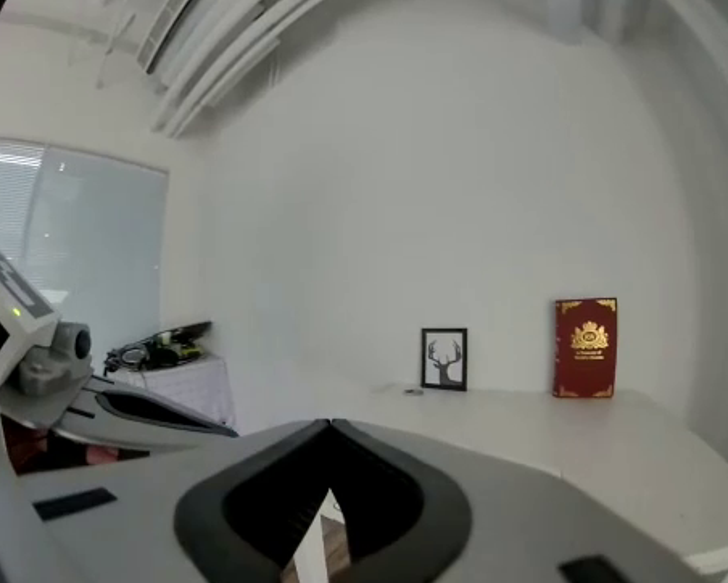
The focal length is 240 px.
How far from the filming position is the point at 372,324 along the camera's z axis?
36.16 inches

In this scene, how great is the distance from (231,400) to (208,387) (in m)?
0.183

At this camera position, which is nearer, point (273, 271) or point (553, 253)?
point (553, 253)

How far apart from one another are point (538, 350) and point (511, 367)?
0.097 meters

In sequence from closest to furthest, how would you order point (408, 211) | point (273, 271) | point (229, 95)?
point (408, 211)
point (273, 271)
point (229, 95)

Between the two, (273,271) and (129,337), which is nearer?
(273,271)

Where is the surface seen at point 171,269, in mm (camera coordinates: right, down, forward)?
(-1616, -207, 1690)

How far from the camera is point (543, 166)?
648mm

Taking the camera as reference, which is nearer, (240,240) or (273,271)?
(273,271)

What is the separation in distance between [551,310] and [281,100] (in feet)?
5.852

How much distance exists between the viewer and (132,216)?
1421mm

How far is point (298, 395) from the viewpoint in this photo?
109.2 centimetres

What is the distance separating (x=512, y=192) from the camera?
699mm

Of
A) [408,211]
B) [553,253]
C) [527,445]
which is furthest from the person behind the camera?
[408,211]

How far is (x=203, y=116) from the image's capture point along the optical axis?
1.924m

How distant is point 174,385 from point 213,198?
4.642ft

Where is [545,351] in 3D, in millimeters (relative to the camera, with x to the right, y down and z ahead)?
(537, 169, 632)

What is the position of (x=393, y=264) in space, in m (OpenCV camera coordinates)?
(0.109, -0.097, 0.890)

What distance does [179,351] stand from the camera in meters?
1.357

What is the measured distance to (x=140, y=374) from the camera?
1.000m

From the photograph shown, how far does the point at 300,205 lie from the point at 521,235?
0.942 metres

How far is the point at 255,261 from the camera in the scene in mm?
1303

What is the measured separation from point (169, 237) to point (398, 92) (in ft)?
6.616
